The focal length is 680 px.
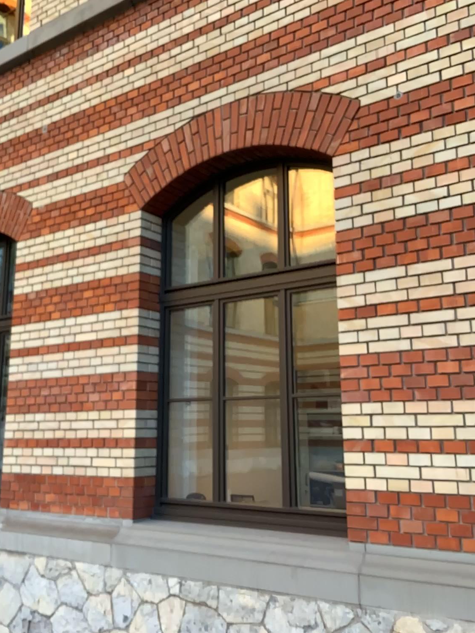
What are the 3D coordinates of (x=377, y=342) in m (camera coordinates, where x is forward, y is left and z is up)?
(4.00, -0.82, -0.15)

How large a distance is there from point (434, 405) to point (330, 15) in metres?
2.71

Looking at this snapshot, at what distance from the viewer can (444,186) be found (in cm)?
388

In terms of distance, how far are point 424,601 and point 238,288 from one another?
2.34m

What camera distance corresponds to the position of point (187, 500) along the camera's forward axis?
4888 millimetres

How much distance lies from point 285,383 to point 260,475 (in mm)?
662

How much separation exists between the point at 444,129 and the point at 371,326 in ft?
4.00

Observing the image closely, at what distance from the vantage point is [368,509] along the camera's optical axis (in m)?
3.90

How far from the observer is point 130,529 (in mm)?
4824

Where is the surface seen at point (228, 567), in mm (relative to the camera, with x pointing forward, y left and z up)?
(4266, 56, -1553)

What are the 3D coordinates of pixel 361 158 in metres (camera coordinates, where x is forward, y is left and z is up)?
(4.22, -0.78, 0.99)

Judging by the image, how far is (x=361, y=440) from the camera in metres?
3.98

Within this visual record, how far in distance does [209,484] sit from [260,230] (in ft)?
6.09

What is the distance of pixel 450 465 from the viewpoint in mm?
3655

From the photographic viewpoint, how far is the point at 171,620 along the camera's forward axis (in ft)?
14.7

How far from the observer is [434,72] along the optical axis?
399 cm

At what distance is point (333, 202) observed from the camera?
14.1 ft
